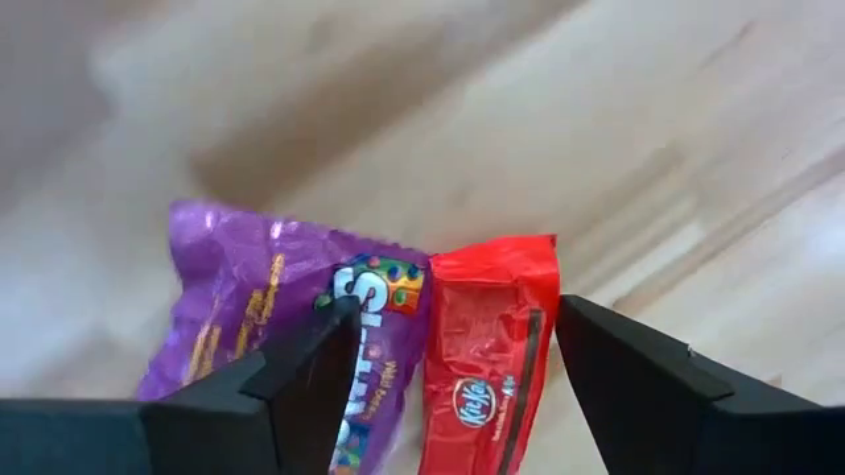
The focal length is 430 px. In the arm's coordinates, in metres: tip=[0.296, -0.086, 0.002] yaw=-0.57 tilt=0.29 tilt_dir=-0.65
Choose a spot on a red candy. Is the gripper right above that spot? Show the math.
Red candy: at (487, 356)
Going straight down, the gripper lands at: (464, 315)
Error right in the image ≈ 0.003 m
Error up in the image ≈ -0.007 m
Image right, in the arm's axes = (cos(yaw), sin(yaw)) = (cos(-0.57), sin(-0.57)) = (0.842, -0.540)
Image up, in the arm's axes = (-sin(yaw), cos(yaw)) = (0.540, 0.842)
Move = error right * image right + error up * image up = 0.003 * (0.842, -0.540) + (-0.007) * (0.540, 0.842) = (-0.001, -0.008) m
Target = tip + move = (0.296, -0.086) + (-0.001, -0.008) = (0.295, -0.094) m
Length of the move = sqrt((-0.001)^2 + (-0.008)^2) = 0.008 m
Lined up (within 0.02 m)? 0.008 < 0.02, so yes
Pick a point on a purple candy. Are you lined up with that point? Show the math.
Purple candy: at (258, 323)
Going straight down, the gripper lands at: (464, 315)
Error right in the image ≈ -0.050 m
Error up in the image ≈ 0.004 m
Image right, in the arm's axes = (cos(yaw), sin(yaw)) = (cos(-0.57), sin(-0.57)) = (0.842, -0.540)
Image up, in the arm's axes = (-sin(yaw), cos(yaw)) = (0.540, 0.842)
Move = error right * image right + error up * image up = -0.050 * (0.842, -0.540) + 0.004 * (0.540, 0.842) = (-0.040, 0.030) m
Target = tip + move = (0.296, -0.086) + (-0.040, 0.030) = (0.256, -0.056) m
Length of the move = sqrt((-0.040)^2 + 0.030^2) = 0.050 m
Lined up (within 0.02 m)? 0.050 >= 0.02, so no
